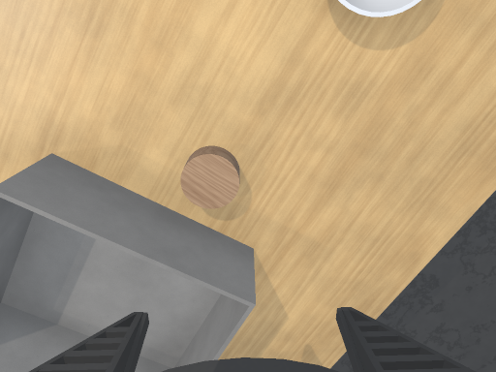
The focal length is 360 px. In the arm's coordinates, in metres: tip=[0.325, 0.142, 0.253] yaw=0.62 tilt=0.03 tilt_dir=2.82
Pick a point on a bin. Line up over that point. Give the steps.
Bin: at (106, 281)
Going straight down, the gripper lands at: (244, 145)
Error right in the picture: about -0.137 m
Error up in the picture: about -0.135 m
Picture right, in the arm's axes = (cos(yaw), sin(yaw)) = (cos(0.62), sin(0.62)) = (0.814, 0.581)
Picture up, in the arm's axes = (-sin(yaw), cos(yaw)) = (-0.581, 0.814)
Move = error right * picture right + error up * picture up = -0.137 * (0.814, 0.581) + (-0.135) * (-0.581, 0.814) = (-0.033, -0.189) m
Target = tip + move = (0.325, 0.142) + (-0.033, -0.189) = (0.292, -0.047) m
Distance to move = sqrt((-0.033)^2 + (-0.189)^2) = 0.192 m
Lined up to begin with (within 0.02 m)? 0.192 >= 0.02, so no
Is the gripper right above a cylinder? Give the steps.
Cylinder: at (210, 177)
Going straight down, the gripper lands at: (244, 145)
Error right in the picture: about -0.028 m
Error up in the picture: about -0.020 m
Picture right, in the arm's axes = (cos(yaw), sin(yaw)) = (cos(0.62), sin(0.62)) = (0.814, 0.581)
Picture up, in the arm's axes = (-sin(yaw), cos(yaw)) = (-0.581, 0.814)
Move = error right * picture right + error up * picture up = -0.028 * (0.814, 0.581) + (-0.020) * (-0.581, 0.814) = (-0.011, -0.033) m
Target = tip + move = (0.325, 0.142) + (-0.011, -0.033) = (0.314, 0.109) m
Distance to move = sqrt((-0.011)^2 + (-0.033)^2) = 0.035 m
Lined up (within 0.02 m)? 0.035 >= 0.02, so no
